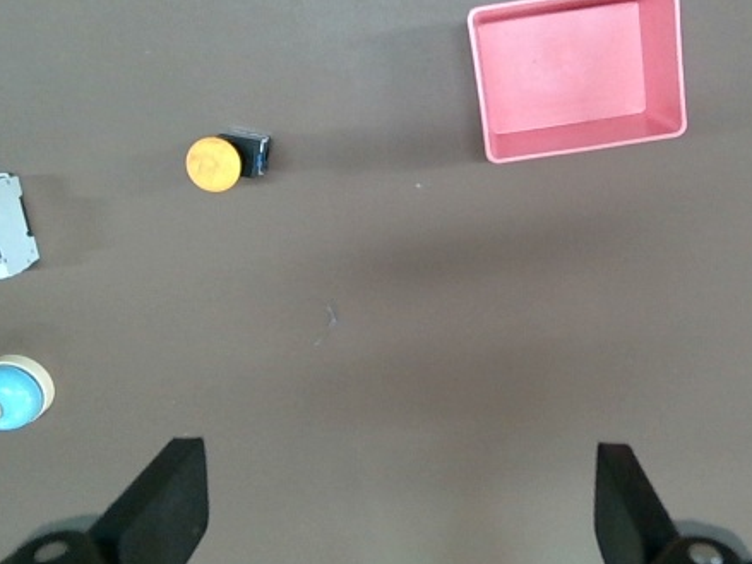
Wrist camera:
the pink-red box @ <574, 69> target offset from the jaw tips = Right: 4.4 in; up: 5.3 in; forward: 15.0 in
